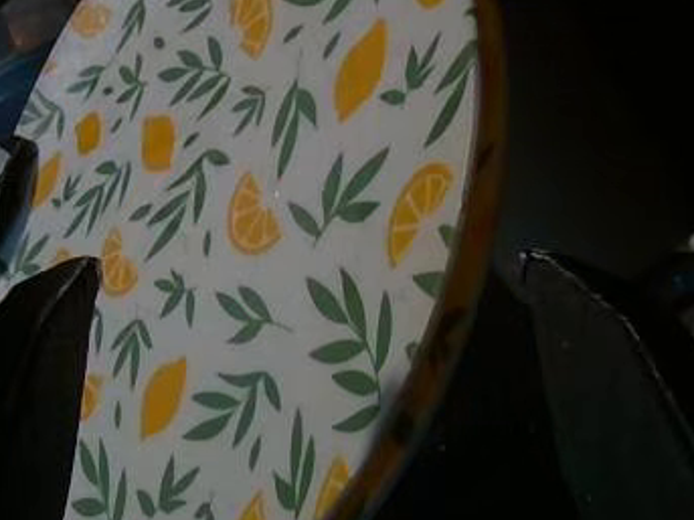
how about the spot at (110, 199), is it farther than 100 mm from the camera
Yes.
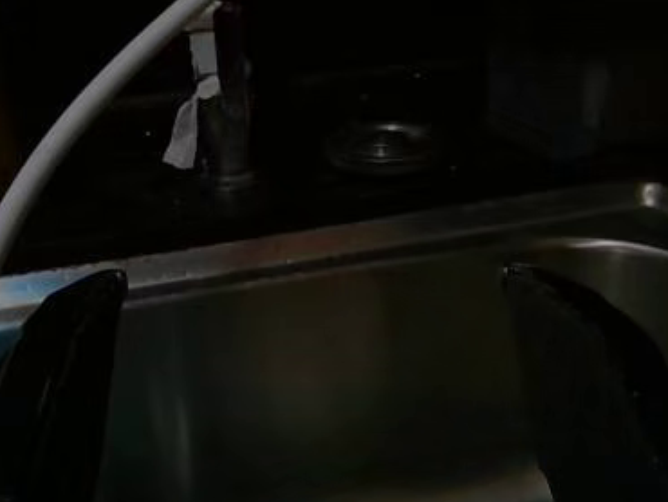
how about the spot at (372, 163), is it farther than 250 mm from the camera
Yes.
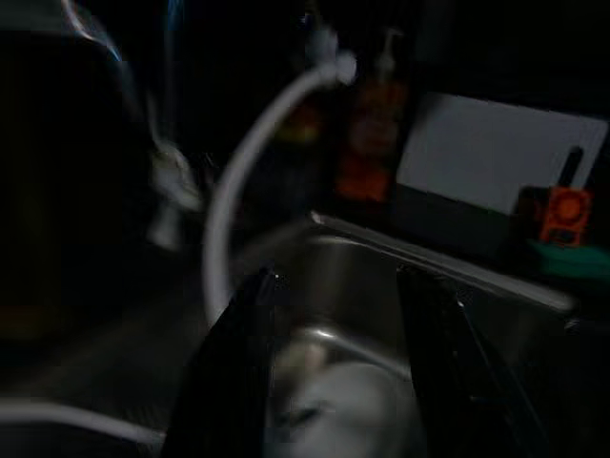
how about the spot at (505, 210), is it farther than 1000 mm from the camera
No.
